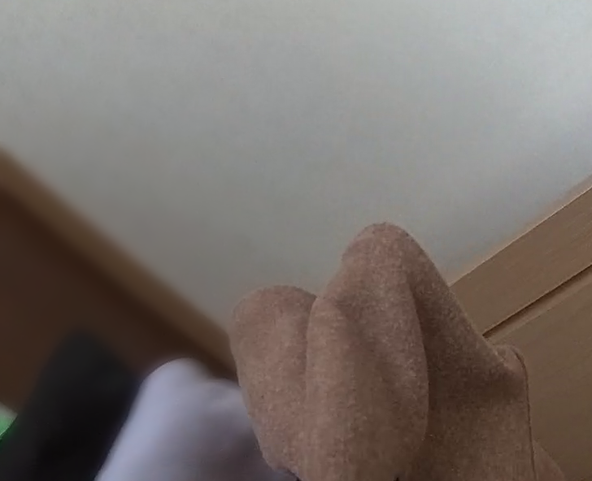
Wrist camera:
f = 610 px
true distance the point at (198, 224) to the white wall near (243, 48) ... 14.6 in
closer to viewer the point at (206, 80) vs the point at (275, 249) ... the point at (206, 80)
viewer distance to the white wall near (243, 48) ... 39.2 in
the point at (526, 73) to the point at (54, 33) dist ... 32.7 in
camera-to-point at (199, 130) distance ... 43.0 in
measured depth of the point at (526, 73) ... 36.0 in
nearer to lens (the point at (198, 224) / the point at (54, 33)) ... the point at (54, 33)
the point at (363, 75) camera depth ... 38.6 in
